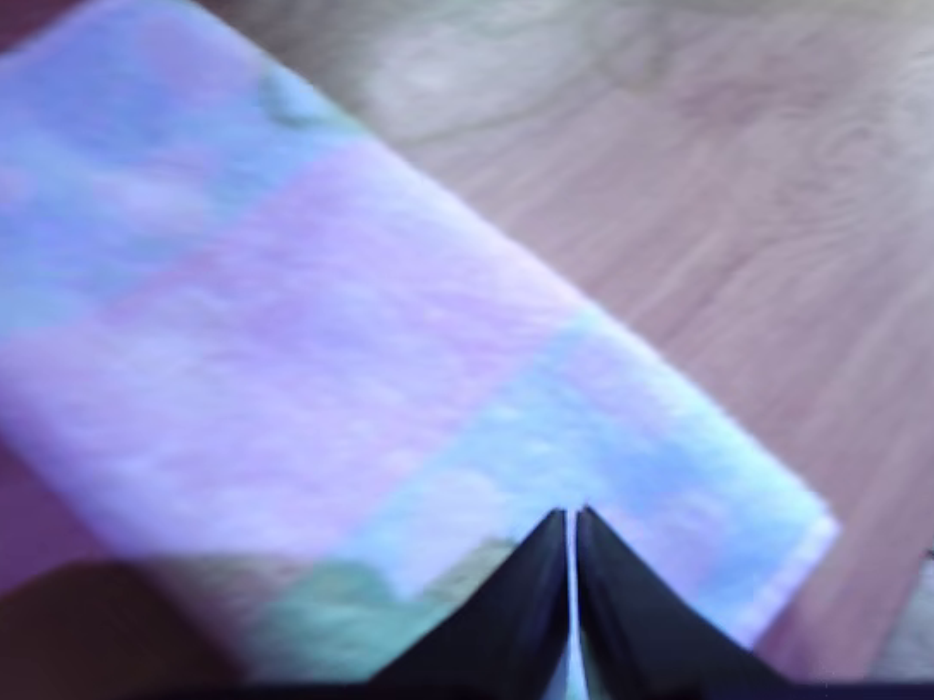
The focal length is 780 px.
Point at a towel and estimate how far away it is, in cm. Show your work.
Pixel: (305, 392)
Opposite edges: (177, 601), (477, 219)
Size in the image = sqrt((477 - 177)^2 + (601 - 219)^2) = 486 px
Real size ≈ 12.3 cm
Distance = focal length * real size / size in the image = 780 * 12.3 / 486 = 19.7 cm
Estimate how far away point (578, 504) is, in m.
0.180
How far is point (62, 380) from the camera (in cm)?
17.0
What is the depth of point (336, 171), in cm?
22.0
